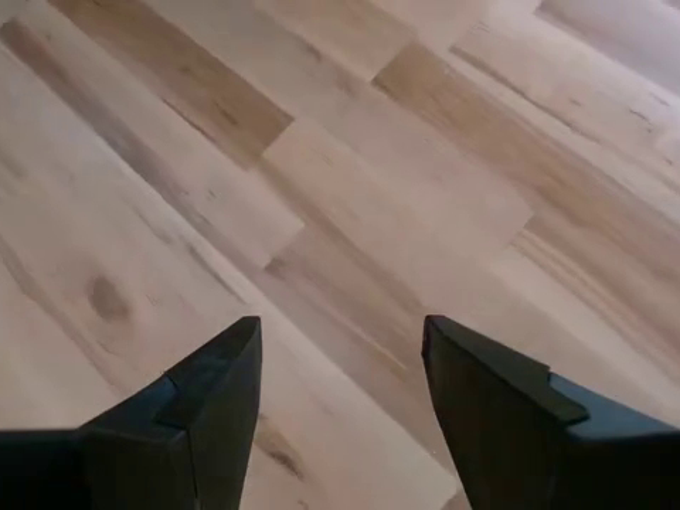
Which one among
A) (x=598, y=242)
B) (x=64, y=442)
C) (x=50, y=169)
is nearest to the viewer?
(x=64, y=442)

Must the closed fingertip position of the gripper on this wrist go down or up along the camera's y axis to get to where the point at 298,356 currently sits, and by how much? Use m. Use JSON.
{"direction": "down", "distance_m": 0.033}

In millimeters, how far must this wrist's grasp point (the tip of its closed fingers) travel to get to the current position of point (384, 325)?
129

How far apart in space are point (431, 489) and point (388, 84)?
8.49 inches

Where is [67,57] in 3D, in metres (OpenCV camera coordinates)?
(-0.189, -0.137, 0.304)

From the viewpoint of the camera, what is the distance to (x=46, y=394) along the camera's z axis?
245 millimetres

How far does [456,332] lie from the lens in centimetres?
9.6

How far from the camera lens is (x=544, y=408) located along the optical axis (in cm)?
6.5

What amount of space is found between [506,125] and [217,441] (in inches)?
9.36

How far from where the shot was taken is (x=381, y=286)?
241 mm

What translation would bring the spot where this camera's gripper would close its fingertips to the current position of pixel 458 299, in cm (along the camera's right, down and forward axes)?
(5.6, 0.3, 12.6)

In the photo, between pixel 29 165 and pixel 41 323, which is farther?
pixel 29 165

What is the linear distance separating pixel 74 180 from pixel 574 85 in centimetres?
29.9

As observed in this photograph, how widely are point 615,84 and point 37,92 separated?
358 millimetres

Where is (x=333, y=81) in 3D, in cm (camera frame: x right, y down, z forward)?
(-0.4, -10.4, 27.5)

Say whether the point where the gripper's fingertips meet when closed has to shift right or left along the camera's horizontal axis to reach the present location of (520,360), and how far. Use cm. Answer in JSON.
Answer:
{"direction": "right", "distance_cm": 2.9}

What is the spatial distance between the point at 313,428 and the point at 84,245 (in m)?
0.173

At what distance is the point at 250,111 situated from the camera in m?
0.276

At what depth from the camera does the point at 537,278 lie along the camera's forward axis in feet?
0.767

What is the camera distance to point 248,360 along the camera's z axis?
0.280 ft

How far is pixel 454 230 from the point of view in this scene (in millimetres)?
244

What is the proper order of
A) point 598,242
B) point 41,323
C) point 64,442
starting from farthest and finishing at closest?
point 41,323 > point 598,242 > point 64,442

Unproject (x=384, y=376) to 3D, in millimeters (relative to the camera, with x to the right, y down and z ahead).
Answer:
(22, 60, 229)

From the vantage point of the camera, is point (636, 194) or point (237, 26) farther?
point (237, 26)

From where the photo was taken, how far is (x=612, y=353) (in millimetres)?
222

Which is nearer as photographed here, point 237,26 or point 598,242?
point 598,242

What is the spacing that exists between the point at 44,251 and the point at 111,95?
110 mm
